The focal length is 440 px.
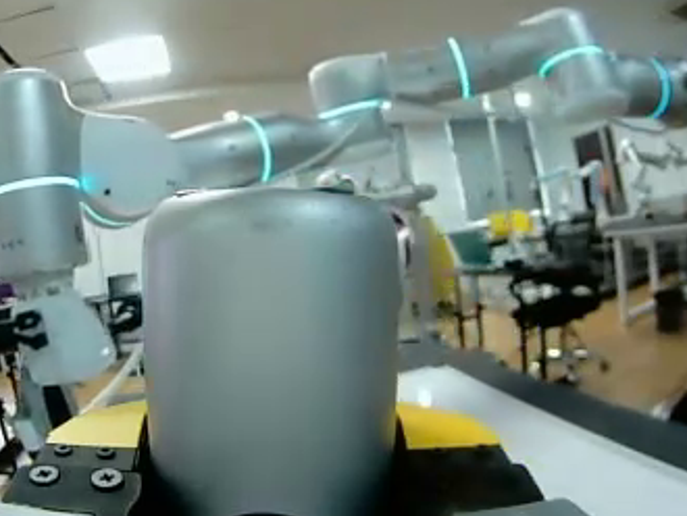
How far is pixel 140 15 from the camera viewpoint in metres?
2.324

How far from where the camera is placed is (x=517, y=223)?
15.521 feet

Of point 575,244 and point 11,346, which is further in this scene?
point 575,244

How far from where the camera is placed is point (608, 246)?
397.0 centimetres

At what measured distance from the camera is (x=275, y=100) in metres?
4.241

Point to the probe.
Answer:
[273,388]

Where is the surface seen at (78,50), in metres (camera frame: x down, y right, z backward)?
(-1.470, -1.868, -2.478)

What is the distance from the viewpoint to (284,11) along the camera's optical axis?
108.06 inches

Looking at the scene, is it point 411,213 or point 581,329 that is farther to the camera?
point 581,329

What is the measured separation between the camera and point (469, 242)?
8.523ft

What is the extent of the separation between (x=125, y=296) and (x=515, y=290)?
3736 mm

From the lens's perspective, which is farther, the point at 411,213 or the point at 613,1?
the point at 613,1

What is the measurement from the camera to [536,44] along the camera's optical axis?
60.3cm

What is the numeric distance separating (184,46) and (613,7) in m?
3.863

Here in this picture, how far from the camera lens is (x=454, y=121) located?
5.001 m

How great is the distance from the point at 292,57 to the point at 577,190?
3856 millimetres

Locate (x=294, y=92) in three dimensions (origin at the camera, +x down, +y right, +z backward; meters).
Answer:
(-1.660, -0.467, -4.196)

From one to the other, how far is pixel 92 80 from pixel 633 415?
3.909m
